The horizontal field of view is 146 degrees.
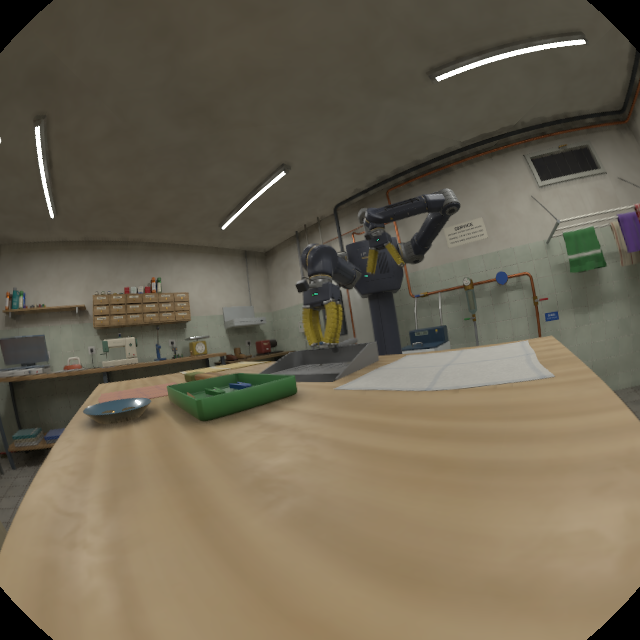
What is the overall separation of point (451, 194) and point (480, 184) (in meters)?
1.43

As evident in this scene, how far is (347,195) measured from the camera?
2.54 metres

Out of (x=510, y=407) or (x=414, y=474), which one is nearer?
(x=414, y=474)

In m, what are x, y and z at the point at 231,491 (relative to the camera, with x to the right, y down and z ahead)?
(-0.052, 0.102, 0.118)

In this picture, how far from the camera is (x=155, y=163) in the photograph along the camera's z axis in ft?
4.54

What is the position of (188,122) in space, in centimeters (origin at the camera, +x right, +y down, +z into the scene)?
(-85.8, -128.9, 111.9)

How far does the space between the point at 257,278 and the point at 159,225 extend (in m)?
1.77

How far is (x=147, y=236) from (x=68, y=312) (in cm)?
133.8

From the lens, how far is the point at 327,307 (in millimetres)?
625

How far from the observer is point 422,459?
0.420ft

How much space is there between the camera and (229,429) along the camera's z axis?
23.4cm

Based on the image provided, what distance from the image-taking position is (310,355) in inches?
28.64

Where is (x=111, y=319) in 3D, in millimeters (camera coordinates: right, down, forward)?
(-2232, -5, 2040)

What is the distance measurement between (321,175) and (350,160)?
1.069ft

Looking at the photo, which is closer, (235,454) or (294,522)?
(294,522)

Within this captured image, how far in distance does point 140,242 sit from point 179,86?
7.499 feet

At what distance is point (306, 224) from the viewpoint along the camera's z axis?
10.402 feet

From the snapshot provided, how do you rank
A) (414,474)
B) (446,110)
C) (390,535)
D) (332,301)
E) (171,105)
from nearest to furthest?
1. (390,535)
2. (414,474)
3. (332,301)
4. (171,105)
5. (446,110)

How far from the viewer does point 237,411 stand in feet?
0.96

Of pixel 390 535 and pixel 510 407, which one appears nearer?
pixel 390 535

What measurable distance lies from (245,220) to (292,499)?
3.06 metres

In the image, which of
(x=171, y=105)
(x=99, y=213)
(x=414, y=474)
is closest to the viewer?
(x=414, y=474)

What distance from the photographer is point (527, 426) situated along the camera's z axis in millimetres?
119
